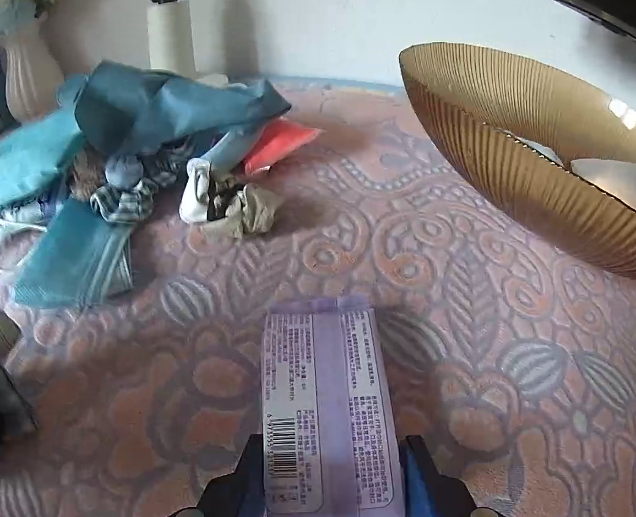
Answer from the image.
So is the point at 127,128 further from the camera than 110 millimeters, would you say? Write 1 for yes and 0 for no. 1
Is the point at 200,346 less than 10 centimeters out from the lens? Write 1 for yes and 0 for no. 0
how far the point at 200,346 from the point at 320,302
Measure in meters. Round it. Just about 0.05 meters.
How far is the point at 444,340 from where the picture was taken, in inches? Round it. Around 6 inches.
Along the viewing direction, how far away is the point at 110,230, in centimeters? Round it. That's 18 centimeters.
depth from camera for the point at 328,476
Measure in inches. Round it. Approximately 4 inches.
